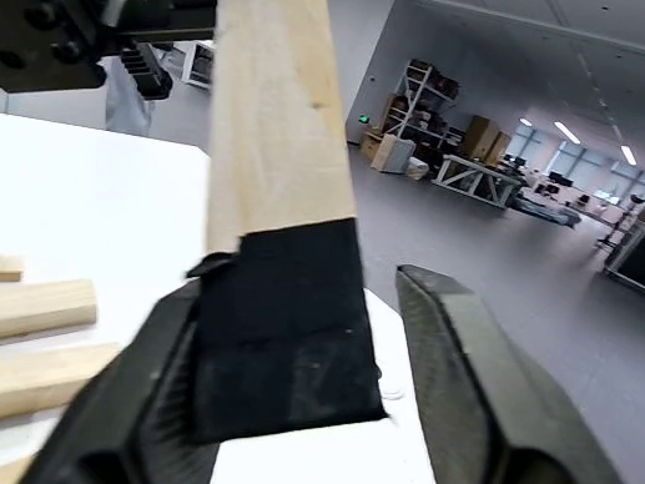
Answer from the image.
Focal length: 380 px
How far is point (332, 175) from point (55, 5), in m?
Just about 0.081 m.
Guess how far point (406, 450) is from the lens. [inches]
The camera is 12.8 in from point (406, 450).
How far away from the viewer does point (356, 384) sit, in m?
It's roughly 0.069 m from the lens.
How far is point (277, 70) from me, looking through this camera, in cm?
Looks like 10.1 cm.
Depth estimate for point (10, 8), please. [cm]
Roughly 8.9 cm.
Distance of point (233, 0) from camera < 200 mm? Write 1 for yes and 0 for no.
1
